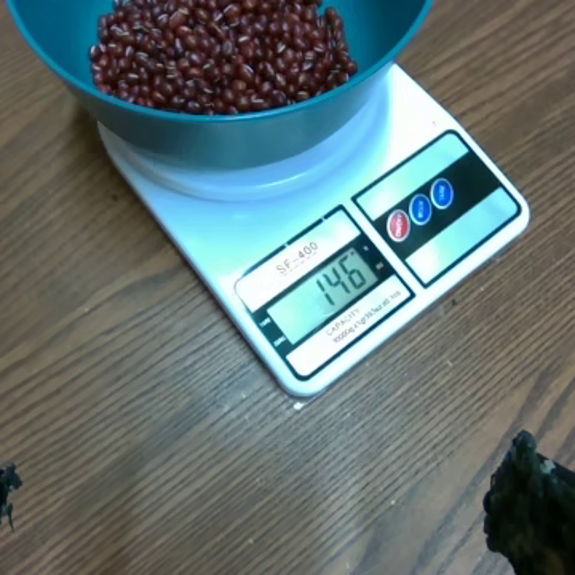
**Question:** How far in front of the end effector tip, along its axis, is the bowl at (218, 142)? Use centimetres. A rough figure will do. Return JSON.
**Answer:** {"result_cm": 12}

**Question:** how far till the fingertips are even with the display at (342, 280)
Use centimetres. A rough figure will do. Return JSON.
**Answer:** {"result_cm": 15}

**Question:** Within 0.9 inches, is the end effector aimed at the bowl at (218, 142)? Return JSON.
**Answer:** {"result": false}

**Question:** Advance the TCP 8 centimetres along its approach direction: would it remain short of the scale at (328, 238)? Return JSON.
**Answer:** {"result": true}

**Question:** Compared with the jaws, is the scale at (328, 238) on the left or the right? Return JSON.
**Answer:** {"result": "right"}

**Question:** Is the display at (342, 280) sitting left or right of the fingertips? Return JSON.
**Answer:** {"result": "right"}

